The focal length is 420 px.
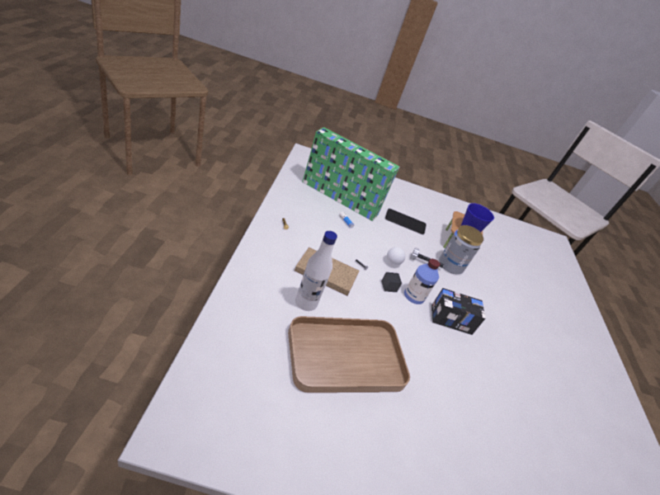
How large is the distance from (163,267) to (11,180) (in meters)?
0.876

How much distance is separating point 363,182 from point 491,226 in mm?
587

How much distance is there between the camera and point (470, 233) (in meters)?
1.272

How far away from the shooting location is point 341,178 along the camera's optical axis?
4.589 feet

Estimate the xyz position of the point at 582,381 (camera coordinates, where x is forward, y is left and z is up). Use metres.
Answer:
(1.138, -0.685, -0.363)

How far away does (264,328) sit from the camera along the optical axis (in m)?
0.980

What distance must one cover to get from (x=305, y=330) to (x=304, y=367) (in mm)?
101

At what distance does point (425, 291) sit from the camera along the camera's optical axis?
114.8cm

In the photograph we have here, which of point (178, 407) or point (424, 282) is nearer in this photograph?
point (178, 407)

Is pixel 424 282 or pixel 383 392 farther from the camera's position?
pixel 424 282

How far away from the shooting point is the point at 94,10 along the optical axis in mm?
1991

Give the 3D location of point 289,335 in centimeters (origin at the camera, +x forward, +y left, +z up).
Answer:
(96.8, 9.2, -20.2)

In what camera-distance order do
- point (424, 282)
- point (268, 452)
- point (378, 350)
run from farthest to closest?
point (424, 282)
point (378, 350)
point (268, 452)

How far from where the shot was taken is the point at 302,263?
3.758 ft

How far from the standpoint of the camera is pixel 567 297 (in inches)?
55.49

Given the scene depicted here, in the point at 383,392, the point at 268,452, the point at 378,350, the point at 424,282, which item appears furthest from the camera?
the point at 424,282

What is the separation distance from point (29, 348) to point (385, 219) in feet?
4.223

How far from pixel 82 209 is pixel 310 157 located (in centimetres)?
122.3

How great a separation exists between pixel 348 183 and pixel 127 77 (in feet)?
4.513

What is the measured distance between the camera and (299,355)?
94.7 centimetres

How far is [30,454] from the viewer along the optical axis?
1.203 metres

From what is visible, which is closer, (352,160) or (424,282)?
(424,282)

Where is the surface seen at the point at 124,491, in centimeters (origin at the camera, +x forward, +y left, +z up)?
(119.9, 58.7, -69.6)
